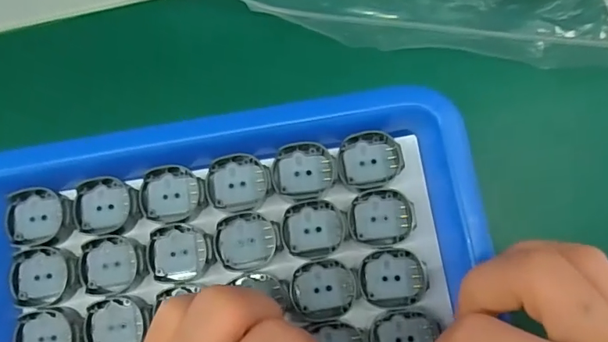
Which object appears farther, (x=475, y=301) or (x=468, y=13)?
(x=468, y=13)

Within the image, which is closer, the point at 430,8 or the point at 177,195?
the point at 177,195

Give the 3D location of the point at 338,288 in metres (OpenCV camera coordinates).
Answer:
(0.015, 0.050, 0.205)

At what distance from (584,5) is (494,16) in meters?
0.045

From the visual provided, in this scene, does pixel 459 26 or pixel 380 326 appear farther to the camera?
pixel 459 26

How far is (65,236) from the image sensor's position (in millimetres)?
216

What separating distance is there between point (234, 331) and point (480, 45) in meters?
0.175

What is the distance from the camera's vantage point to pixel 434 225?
0.215 m

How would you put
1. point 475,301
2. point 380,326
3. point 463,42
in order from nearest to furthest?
point 475,301, point 380,326, point 463,42

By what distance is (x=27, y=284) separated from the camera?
0.677ft

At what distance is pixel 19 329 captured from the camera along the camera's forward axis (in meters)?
0.202

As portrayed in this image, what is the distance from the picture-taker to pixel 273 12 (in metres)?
0.223

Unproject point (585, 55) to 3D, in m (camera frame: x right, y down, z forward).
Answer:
(0.137, -0.056, 0.233)

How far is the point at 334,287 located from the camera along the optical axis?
0.205 m

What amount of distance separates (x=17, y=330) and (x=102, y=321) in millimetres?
35

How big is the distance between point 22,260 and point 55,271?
15 mm

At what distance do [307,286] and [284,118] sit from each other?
0.073 metres

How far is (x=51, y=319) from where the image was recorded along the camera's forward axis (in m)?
0.203

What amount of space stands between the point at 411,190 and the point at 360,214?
0.027 m

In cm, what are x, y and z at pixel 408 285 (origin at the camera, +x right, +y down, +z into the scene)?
(4.4, 4.9, 20.4)

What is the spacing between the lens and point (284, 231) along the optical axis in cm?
20.9

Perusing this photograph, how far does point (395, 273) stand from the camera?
205mm

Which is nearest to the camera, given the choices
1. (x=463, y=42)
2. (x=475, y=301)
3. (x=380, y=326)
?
(x=475, y=301)
